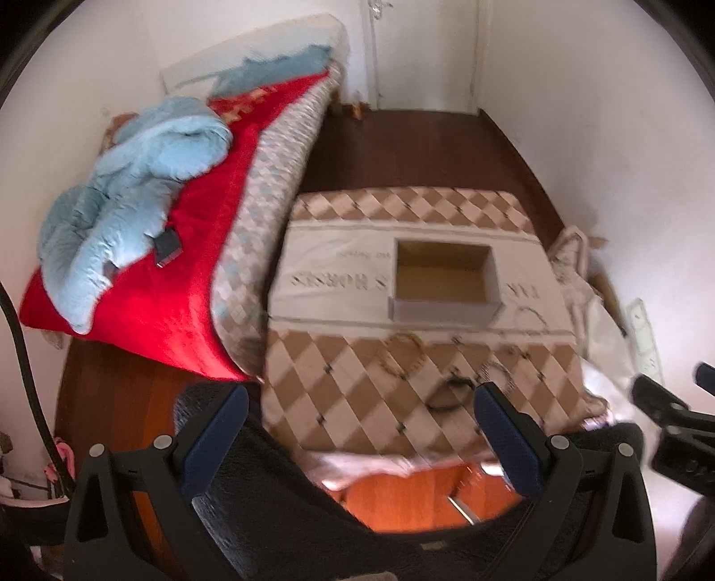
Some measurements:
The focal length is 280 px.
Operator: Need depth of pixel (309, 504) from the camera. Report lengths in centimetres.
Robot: Around 27.1 centimetres.
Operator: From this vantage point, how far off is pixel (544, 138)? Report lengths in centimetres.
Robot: Around 102.6 centimetres.
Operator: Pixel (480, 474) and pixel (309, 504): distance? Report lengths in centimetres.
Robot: Around 64.6 centimetres.
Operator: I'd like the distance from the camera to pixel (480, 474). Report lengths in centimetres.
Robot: Around 66.5 centimetres.
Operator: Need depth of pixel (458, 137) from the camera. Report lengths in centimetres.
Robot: Around 161.1 centimetres.
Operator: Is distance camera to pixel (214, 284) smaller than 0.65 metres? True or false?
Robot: True.
